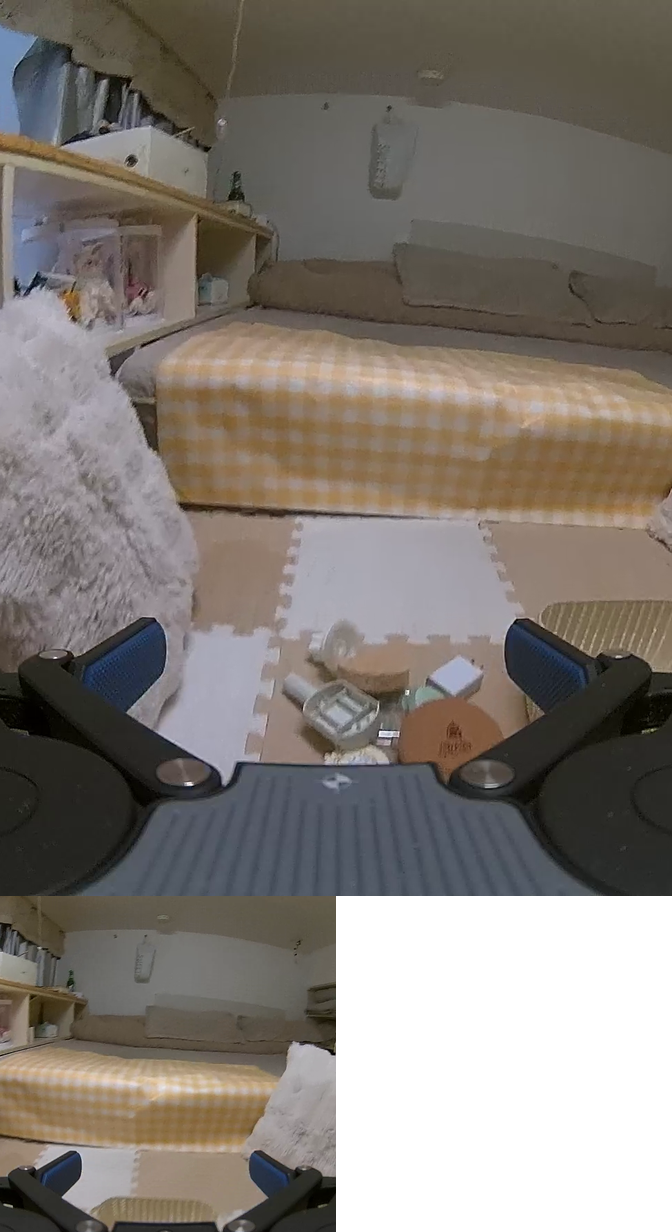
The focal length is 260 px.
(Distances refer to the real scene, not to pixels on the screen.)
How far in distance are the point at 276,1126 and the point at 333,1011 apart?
62.19 inches

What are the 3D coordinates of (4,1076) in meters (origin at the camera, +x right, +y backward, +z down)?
(-0.504, -0.685, 0.028)

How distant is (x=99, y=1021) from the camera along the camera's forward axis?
1.836m

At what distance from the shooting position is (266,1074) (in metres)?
0.918

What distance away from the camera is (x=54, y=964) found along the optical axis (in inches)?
77.70

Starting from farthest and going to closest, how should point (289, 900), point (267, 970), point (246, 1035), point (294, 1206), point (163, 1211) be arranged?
1. point (267, 970)
2. point (246, 1035)
3. point (289, 900)
4. point (163, 1211)
5. point (294, 1206)

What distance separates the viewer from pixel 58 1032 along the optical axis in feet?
5.680

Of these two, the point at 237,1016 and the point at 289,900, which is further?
the point at 237,1016

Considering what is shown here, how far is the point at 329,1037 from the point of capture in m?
1.879

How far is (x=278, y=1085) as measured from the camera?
0.680m

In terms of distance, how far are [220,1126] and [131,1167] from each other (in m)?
0.283

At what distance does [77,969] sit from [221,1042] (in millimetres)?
1353

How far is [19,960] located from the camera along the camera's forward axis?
0.939 m

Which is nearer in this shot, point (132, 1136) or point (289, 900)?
point (132, 1136)

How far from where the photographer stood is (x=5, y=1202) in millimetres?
70

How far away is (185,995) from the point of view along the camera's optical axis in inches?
83.22

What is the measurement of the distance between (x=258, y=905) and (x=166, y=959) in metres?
0.911

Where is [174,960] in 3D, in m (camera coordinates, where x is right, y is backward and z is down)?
(0.058, -2.057, -0.874)

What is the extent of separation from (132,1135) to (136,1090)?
143 millimetres

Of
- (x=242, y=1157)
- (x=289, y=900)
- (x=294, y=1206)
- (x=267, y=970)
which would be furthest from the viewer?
(x=267, y=970)

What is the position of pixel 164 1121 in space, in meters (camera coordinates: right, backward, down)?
(-0.010, -0.717, 0.161)

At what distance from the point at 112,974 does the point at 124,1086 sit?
1.623m

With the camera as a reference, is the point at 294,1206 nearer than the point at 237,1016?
Yes
